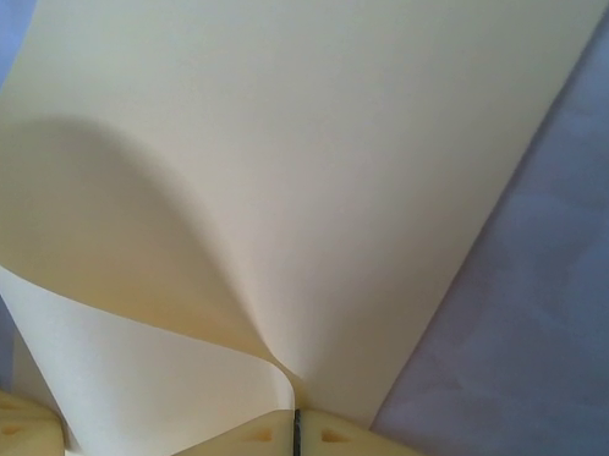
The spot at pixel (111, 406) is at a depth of 11.1 cm.
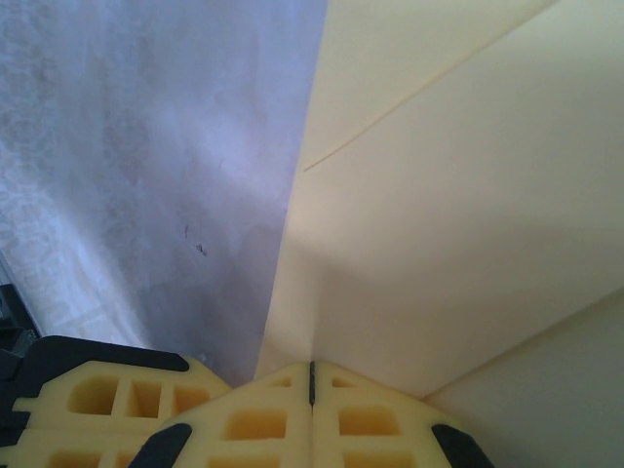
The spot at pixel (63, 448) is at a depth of 8.0 cm.
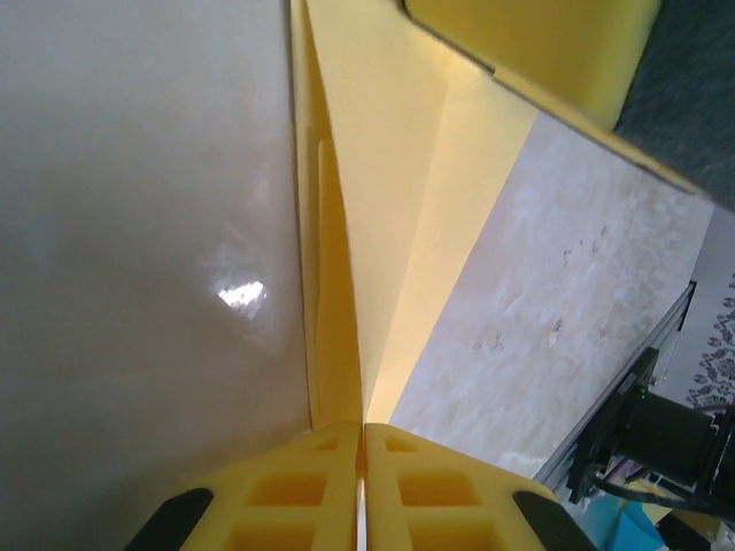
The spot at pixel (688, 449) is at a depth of 35.1 cm.
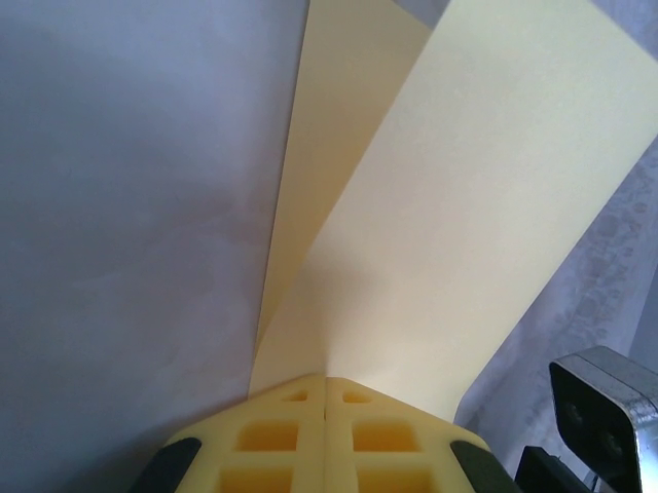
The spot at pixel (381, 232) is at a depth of 9.3 cm.
